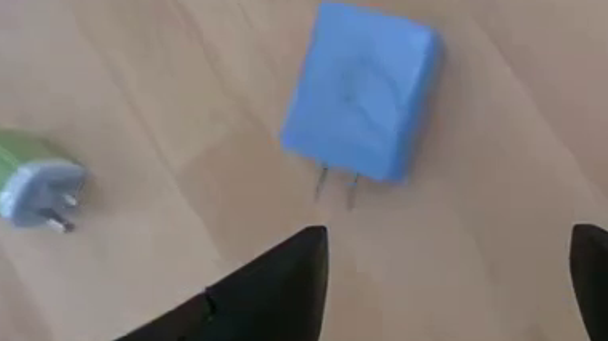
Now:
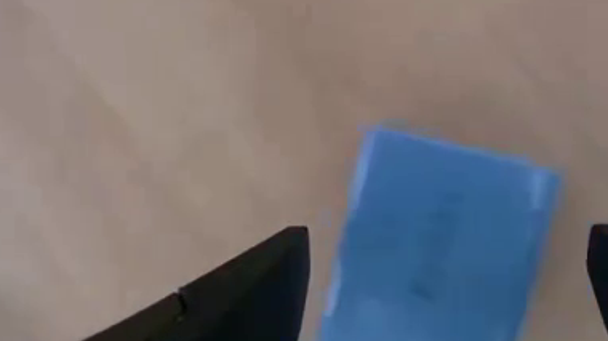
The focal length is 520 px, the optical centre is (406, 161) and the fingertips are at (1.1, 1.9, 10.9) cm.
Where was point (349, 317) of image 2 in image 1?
[303, 119]
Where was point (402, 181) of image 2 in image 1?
[342, 33]
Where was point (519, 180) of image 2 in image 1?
[414, 35]
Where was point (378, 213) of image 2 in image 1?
[326, 53]
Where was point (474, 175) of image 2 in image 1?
[386, 31]
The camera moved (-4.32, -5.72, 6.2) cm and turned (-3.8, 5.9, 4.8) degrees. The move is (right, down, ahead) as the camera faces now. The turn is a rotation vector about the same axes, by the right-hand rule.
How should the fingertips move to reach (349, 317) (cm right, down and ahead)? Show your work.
In image 1: (303, 119)
Lens distortion: small
Corrected for the turn = (303, 119) rotated by (3.8, -5.9, -4.8) degrees = (240, 94)
Shift in y = 94 - 317 = -223 px
Pixels from centre = 94 - 161 = -67 px
Depth = (focal length · move down - pixels from centre · move ahead) / shift = (520 · (-5.72) - (-67) · 6.2) / (-223) = (-2974.4 - (-415.4)) / (-223) = -2559 / (-223) = 11.5 cm
Right of the camera = (x - centre x) · depth / focal length = (349 - 406) · 11.5 / 520 = -1.3 cm
Down from the camera = (y - centre y) · depth / focal length = (317 - 161) · 11.5 / 520 = 3.5 cm
Offset = (right, down, depth) - fingertips = (-1.3, 3.5, 11.5) - (1.1, 1.9, 10.9) = (-2.4, 1.6, 0.6) cm
Between the fingers? maybe
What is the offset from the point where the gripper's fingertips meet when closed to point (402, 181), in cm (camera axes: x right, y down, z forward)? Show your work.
In image 1: (342, 33)
Lens distortion: small
Corrected for the turn = (342, 33) rotated by (3.8, -5.9, -4.8) degrees = (273, 1)
Shift in y = 1 - 181 = -180 px
Pixels from centre = 1 - 161 = -160 px
Depth = (focal length · move down - pixels from centre · move ahead) / shift = (520 · (-5.72) - (-160) · 6.2) / (-180) = (-2974.4 - (-992)) / (-180) = -1982.4 / (-180) = 11.0 cm
Right of the camera = (x - centre x) · depth / focal length = (402 - 406) · 11.0 / 520 = -0.1 cm
Down from the camera = (y - centre y) · depth / focal length = (181 - 161) · 11.0 / 520 = 0.4 cm
Offset = (right, down, depth) - fingertips = (-0.1, 0.4, 11.0) - (1.1, 1.9, 10.9) = (-1.2, -1.5, 0.1) cm
Between the fingers? maybe
